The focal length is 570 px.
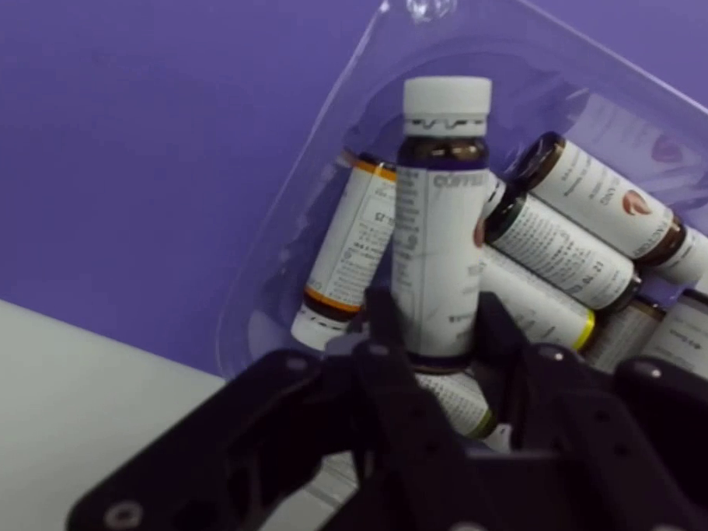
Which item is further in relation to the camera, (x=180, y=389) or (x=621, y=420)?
(x=180, y=389)

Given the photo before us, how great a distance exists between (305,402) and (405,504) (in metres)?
0.04

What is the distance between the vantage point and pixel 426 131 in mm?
145

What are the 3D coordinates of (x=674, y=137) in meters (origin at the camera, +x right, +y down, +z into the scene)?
(0.129, -0.052, 0.236)

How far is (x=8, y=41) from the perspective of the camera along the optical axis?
0.23 metres

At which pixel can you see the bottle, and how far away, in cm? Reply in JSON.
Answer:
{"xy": [443, 230], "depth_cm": 14.8}

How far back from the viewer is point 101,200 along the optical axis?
23.7 centimetres

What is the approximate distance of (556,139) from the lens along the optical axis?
215 mm

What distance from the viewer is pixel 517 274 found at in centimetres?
21.6

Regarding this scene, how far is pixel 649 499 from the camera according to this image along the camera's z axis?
0.08 meters

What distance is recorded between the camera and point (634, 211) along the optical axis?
0.21 meters

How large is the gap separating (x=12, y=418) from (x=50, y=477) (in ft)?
0.11

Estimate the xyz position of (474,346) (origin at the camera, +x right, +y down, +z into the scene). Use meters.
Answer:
(0.034, 0.023, 0.161)

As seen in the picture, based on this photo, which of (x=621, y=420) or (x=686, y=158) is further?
(x=686, y=158)

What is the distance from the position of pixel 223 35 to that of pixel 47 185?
0.320 feet

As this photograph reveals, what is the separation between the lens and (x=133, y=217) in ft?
0.78

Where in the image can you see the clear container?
(522, 55)

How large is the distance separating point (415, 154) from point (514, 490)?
8.6cm
